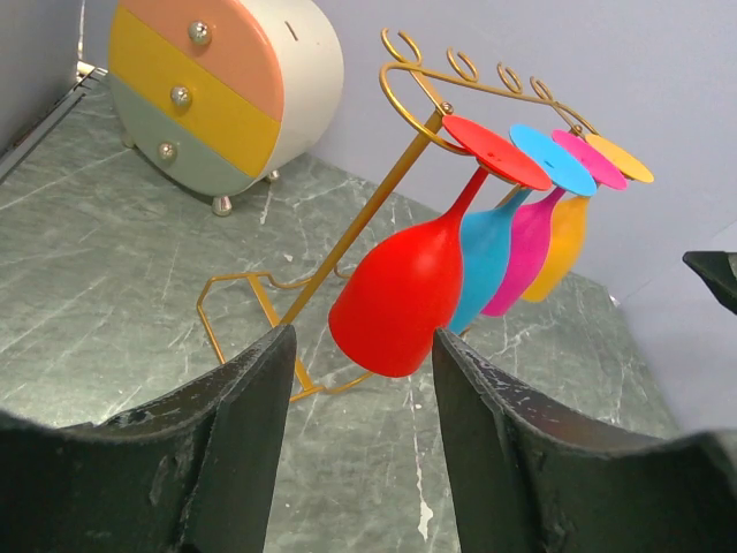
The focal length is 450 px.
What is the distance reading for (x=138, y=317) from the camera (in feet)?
1.495

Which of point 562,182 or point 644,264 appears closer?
point 562,182

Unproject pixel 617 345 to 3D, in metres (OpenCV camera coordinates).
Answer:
(0.515, 0.135, 0.920)

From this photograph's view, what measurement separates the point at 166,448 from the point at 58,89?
74.4 cm

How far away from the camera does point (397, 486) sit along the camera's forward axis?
1.563 feet

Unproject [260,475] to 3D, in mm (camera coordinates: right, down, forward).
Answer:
(-27, 49, 112)

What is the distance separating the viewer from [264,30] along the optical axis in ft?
1.462

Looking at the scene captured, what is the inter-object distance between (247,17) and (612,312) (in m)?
0.934

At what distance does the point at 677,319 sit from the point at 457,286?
0.878m

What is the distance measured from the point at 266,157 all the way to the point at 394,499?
0.397m

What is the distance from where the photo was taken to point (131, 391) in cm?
40.8

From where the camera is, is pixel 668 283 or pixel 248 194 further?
pixel 668 283

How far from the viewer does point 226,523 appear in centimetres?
8.9

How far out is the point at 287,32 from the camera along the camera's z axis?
0.481m

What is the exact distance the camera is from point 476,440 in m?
0.097

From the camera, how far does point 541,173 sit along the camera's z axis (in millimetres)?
274

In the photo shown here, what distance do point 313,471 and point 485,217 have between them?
293 millimetres

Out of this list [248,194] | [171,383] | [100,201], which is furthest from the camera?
[248,194]

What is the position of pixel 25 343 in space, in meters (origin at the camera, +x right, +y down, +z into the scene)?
(-0.298, 0.056, 0.390)

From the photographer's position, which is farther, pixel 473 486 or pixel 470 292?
pixel 470 292

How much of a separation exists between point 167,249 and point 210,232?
0.065 m

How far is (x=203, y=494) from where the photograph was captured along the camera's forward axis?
0.077m

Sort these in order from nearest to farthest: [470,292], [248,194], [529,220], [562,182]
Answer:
[562,182]
[470,292]
[529,220]
[248,194]
